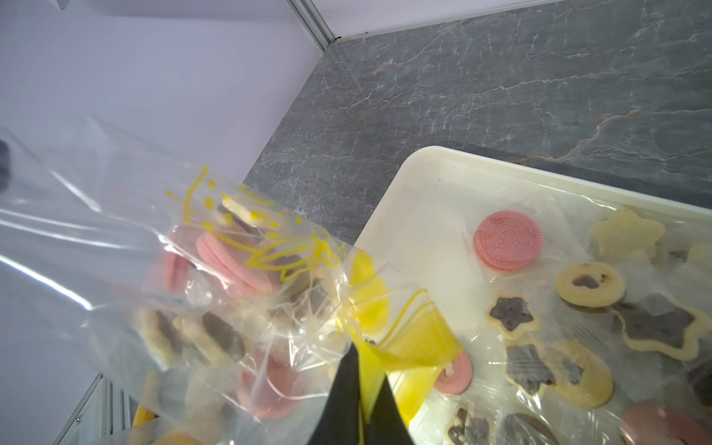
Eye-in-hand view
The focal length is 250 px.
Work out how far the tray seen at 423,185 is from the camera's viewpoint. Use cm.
25.2cm or so.
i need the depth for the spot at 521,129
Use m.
I'd estimate 0.227m.
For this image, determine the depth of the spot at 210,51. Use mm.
Depth: 446mm.
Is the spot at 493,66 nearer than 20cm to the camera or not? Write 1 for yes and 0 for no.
0
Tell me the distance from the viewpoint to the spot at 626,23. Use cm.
Around 21.3cm.
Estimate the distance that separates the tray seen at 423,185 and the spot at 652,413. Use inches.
It's about 7.5in.
